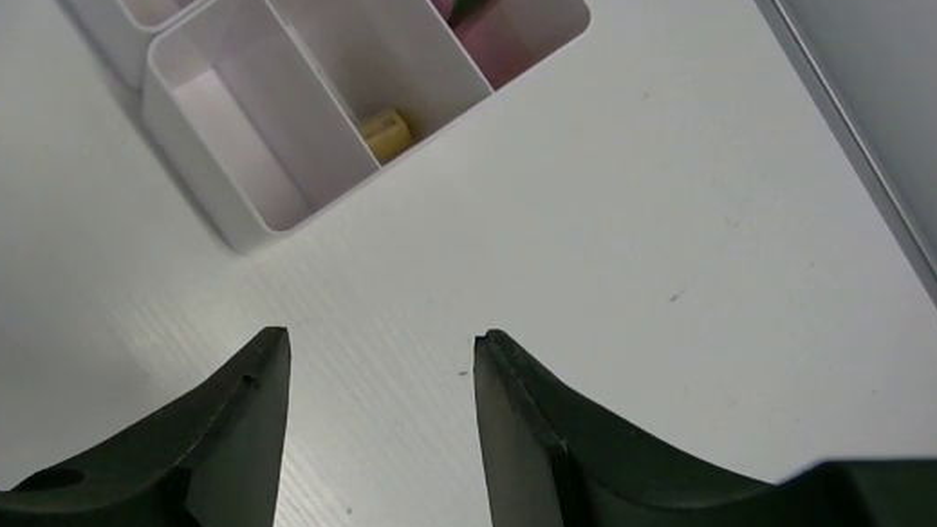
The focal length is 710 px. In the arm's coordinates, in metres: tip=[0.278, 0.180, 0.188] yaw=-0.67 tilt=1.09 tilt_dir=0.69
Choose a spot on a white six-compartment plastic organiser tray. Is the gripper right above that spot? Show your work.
White six-compartment plastic organiser tray: pixel (259, 55)
Spot straight below the gripper: (222, 365)
Error right in the picture ≈ 0.003 m
Error up in the picture ≈ 0.134 m
Picture right, in the arm's axes = (cos(yaw), sin(yaw)) = (cos(-0.67), sin(-0.67)) = (0.784, -0.621)
Picture up, in the arm's axes = (-sin(yaw), cos(yaw)) = (0.621, 0.784)
Move = error right × picture right + error up × picture up = 0.003 × (0.784, -0.621) + 0.134 × (0.621, 0.784) = (0.086, 0.103) m
Target = tip + move = (0.278, 0.180) + (0.086, 0.103) = (0.364, 0.283) m
Distance to move = √(0.086² + 0.103²) = 0.134 m
Lined up (within 0.02 m)? 0.134 ≥ 0.02, so no
